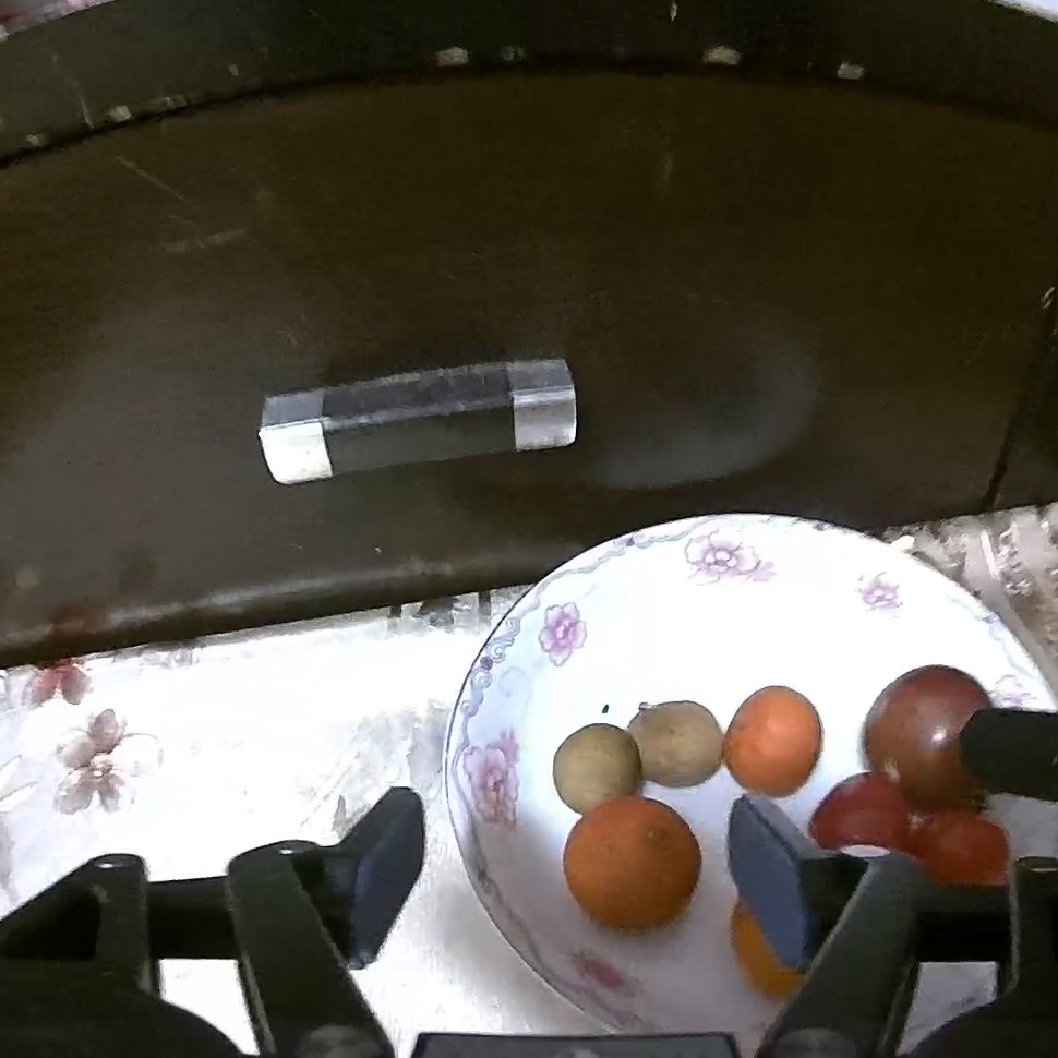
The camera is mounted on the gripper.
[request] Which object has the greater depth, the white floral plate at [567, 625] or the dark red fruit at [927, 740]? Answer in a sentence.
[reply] It's the white floral plate.
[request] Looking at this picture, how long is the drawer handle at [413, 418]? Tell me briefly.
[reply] Around 9.0 centimetres, longest side.
